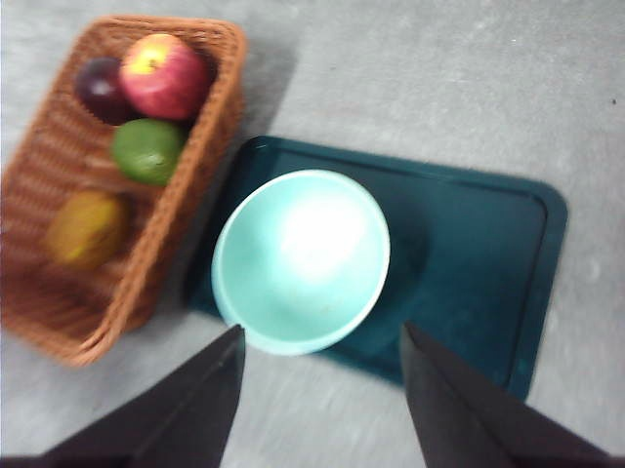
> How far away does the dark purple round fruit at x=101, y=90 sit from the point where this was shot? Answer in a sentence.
The estimated depth of the dark purple round fruit at x=101, y=90 from the camera is 37.8 centimetres.
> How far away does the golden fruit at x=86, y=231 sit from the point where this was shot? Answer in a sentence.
The estimated depth of the golden fruit at x=86, y=231 from the camera is 35.8 centimetres.
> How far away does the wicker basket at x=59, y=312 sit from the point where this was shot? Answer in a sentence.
The estimated depth of the wicker basket at x=59, y=312 from the camera is 36.4 centimetres.
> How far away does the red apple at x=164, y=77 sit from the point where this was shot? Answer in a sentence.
The estimated depth of the red apple at x=164, y=77 from the camera is 35.7 centimetres.
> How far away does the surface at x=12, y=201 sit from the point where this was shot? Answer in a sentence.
The estimated depth of the surface at x=12, y=201 from the camera is 40.1 centimetres.
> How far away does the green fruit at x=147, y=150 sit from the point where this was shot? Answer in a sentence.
The estimated depth of the green fruit at x=147, y=150 from the camera is 35.5 centimetres.
